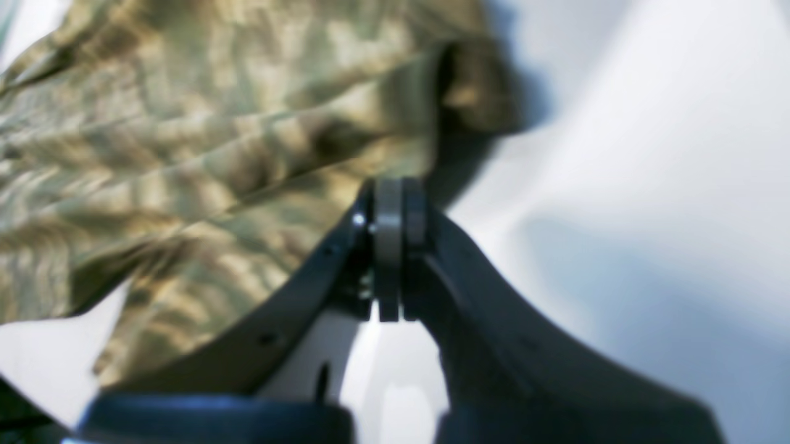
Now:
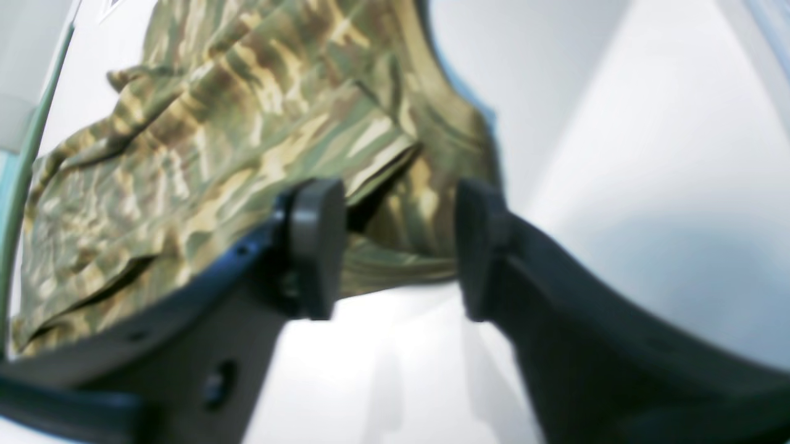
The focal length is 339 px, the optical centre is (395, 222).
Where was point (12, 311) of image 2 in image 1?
out of view
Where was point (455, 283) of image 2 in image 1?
hidden
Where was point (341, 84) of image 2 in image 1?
out of view
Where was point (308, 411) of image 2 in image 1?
hidden
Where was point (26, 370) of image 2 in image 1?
on the gripper
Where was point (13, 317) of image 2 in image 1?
out of view
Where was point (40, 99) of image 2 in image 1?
out of view
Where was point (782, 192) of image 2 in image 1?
out of view
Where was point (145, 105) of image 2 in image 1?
[91, 4]
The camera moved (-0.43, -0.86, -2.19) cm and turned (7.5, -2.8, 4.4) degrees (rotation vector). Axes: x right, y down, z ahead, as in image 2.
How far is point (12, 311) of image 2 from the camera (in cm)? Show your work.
Match in image 1: out of view, so can't triangulate
Depth by eye ≈ 45.2 cm
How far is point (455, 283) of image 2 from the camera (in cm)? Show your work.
Match in image 1: hidden, so can't triangulate
Depth by eye ≈ 18.1 cm
